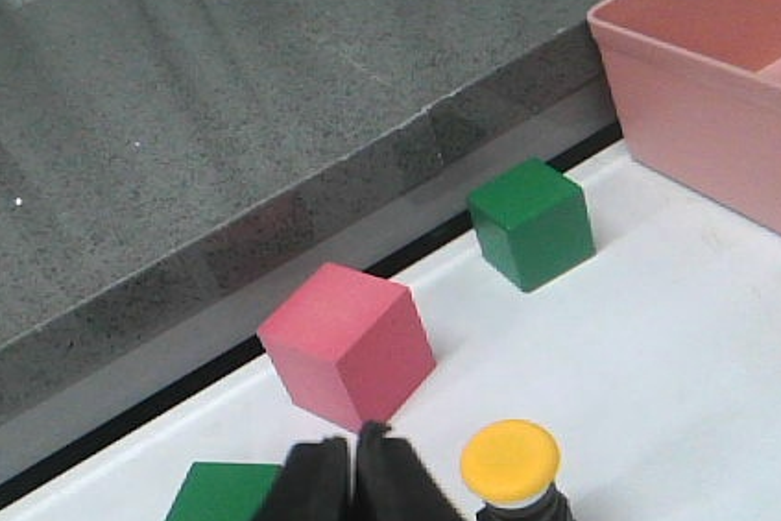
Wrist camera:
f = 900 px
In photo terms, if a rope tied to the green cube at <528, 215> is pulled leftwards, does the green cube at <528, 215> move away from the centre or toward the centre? toward the centre
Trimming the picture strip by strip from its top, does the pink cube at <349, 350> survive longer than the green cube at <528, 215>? yes
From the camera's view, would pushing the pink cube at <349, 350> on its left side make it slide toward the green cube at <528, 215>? yes
